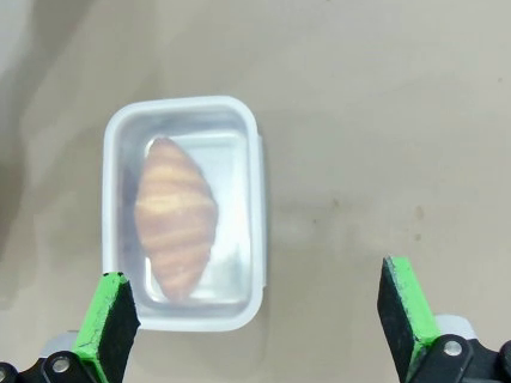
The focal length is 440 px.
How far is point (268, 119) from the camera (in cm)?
40.7
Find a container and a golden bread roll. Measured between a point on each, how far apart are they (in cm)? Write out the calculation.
Container: at (213, 127), depth ≈ 40.0 cm
Golden bread roll: at (175, 207), depth ≈ 36.0 cm
Difference across the image ≈ 7.6 cm
Depth difference = 40.0 - 36.0 = 4.0 cm
Straight-line distance = √(difference across the image² + depth difference²) = √(7.6² + 4.0²) = 8.6 cm
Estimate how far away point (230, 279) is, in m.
0.390
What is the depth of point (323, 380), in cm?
36.9
